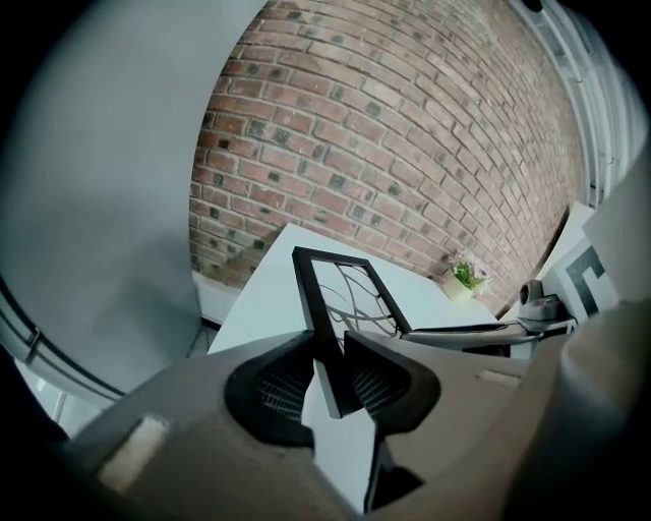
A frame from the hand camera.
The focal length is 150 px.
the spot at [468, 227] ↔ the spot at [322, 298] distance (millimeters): 696
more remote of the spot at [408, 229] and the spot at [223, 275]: spot at [223, 275]
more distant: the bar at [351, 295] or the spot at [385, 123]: spot at [385, 123]
